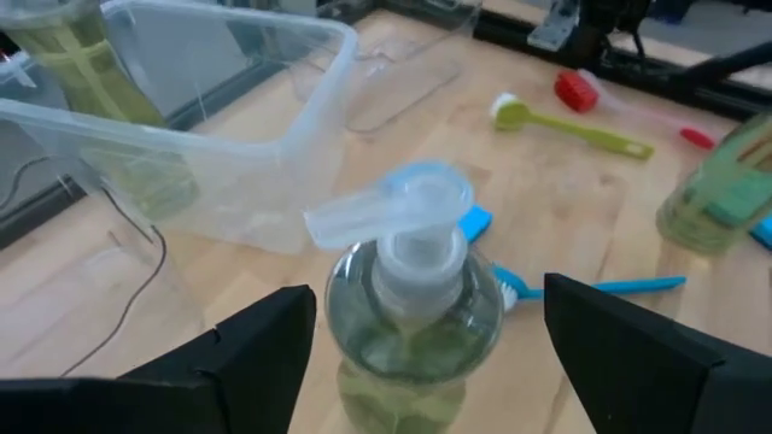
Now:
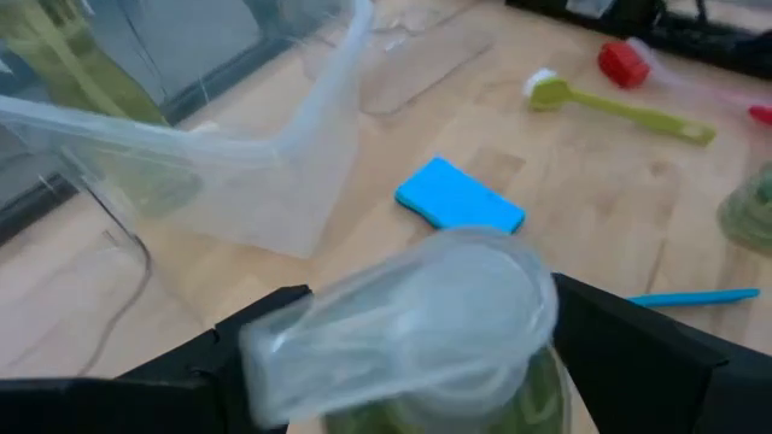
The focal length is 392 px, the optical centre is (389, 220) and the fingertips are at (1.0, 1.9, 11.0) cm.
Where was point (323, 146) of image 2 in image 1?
[314, 154]
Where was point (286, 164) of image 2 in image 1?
[283, 166]
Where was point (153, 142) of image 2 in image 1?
[161, 144]
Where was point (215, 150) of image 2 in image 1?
[222, 149]
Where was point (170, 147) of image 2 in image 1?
[177, 148]
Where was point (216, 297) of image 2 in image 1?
[215, 290]
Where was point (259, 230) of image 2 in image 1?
[254, 231]
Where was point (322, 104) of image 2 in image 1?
[316, 116]
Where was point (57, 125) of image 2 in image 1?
[73, 128]
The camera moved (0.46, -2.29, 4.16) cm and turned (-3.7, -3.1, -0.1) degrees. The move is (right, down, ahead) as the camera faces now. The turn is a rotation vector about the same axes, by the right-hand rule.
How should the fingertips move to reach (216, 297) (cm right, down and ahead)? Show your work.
Match in image 1: (215, 290)
Lens distortion: small
Corrected for the turn = (215, 290) rotated by (3.7, 3.1, 0.1) degrees = (241, 263)
Shift in y = 263 − 297 = -34 px
Pixels from centre = 263 − 220 = 43 px
Depth = (focal length × move down − pixels from centre × move ahead) / shift = (392 × (-2.29) − 43 × 4.16) / (-34) = (-897.68 − 178.88) / (-34) = -1076.56 / (-34) = 31.7 cm
Right of the camera = (x − centre x) × depth / focal length = (216 − 389) × 31.7 / 392 = -14.0 cm
Down from the camera = (y − centre y) × depth / focal length = (297 − 220) × 31.7 / 392 = 6.2 cm
Offset = (right, down, depth) − fingertips = (-14.0, 6.2, 31.7) − (1.0, 1.9, 11.0) = (-15.0, 4.3, 20.7) cm
Between the fingers? no
